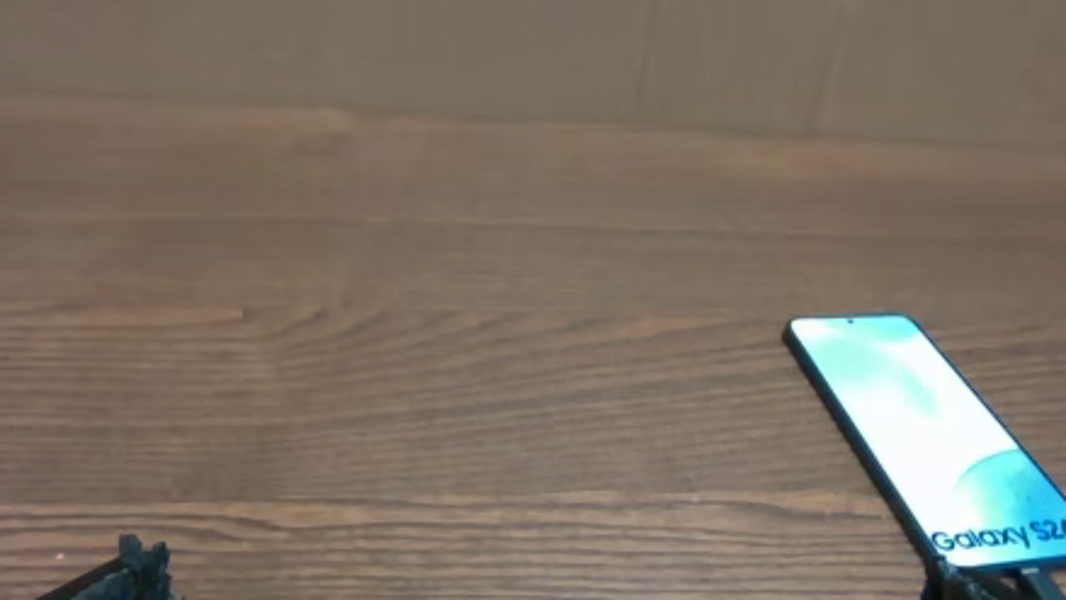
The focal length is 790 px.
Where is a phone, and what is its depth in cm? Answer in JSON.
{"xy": [977, 501], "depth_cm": 32.4}
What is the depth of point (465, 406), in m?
0.350
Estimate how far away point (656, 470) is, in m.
0.331
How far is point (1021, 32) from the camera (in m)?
0.621
